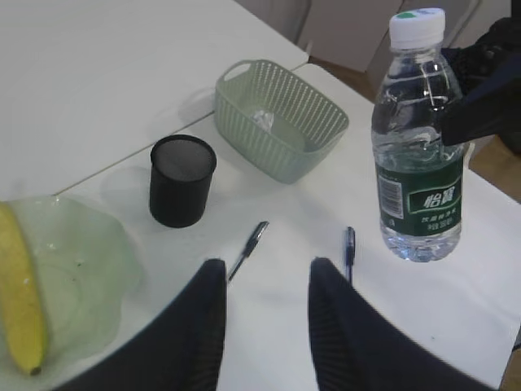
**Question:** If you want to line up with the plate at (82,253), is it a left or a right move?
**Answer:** left

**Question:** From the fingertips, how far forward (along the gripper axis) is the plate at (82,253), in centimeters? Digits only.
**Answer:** 32.4

